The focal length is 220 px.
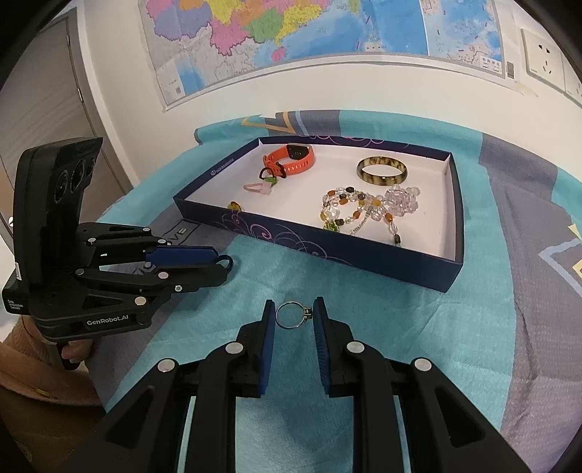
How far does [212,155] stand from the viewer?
0.431 m

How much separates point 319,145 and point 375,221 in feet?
0.562

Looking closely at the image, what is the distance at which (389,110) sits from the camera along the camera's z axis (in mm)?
302

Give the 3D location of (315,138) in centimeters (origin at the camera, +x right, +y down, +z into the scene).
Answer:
(3.3, -16.3, 29.3)

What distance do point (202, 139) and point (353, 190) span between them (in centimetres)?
53.3

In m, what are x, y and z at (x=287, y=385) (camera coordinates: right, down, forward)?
(-0.003, 0.078, 0.112)

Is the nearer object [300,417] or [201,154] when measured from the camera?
[300,417]

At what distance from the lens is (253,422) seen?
9.8 centimetres

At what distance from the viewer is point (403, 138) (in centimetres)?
30.3

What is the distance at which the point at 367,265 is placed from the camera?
152 millimetres

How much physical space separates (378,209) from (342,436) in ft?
0.571

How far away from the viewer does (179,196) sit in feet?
0.823

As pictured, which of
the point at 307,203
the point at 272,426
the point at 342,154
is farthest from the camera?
the point at 342,154

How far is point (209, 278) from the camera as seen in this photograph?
0.155m

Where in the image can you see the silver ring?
(293, 315)

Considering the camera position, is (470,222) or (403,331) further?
(470,222)

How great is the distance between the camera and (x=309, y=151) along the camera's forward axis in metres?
0.272

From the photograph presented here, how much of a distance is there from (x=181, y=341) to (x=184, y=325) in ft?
0.046
